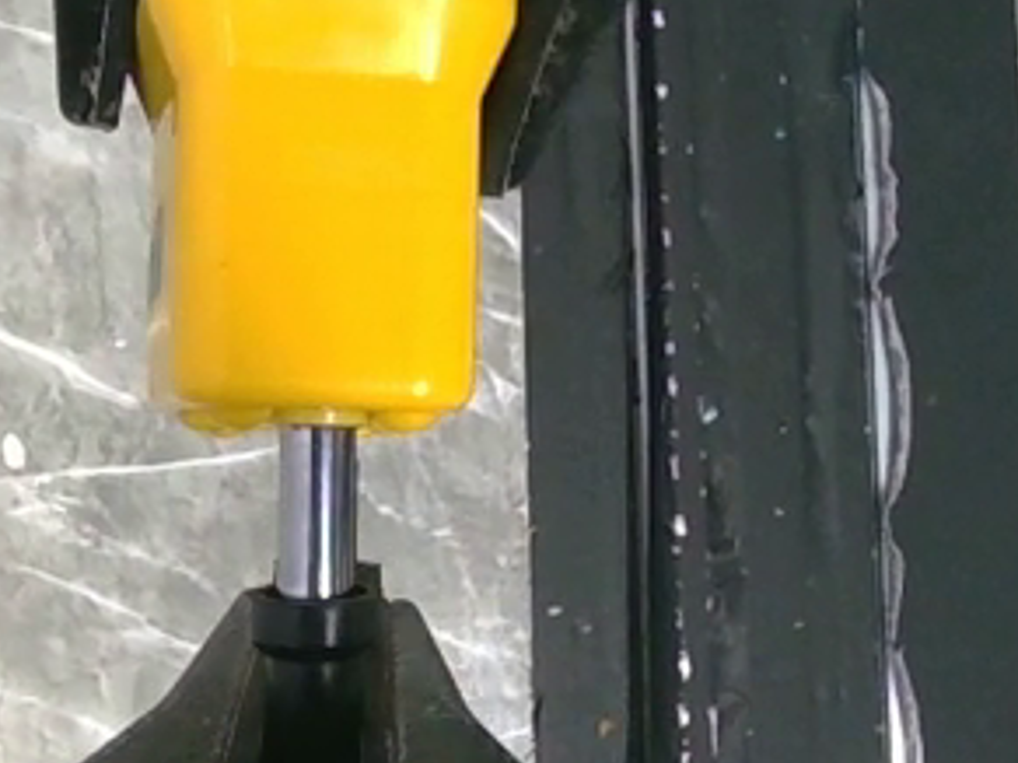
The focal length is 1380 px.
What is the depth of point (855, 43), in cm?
39.4
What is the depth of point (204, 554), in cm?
35.0
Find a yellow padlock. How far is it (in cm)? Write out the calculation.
Pixel: (316, 47)
Endpoints: (159, 174), (477, 174)
Span in the image = 477 - 159 = 318 px
Physical span ≈ 2.4 cm
Distance from the camera = focal length × physical span / span in the image = 1380 × 2.4 / 318 = 10.4 cm
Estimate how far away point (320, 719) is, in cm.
11.0
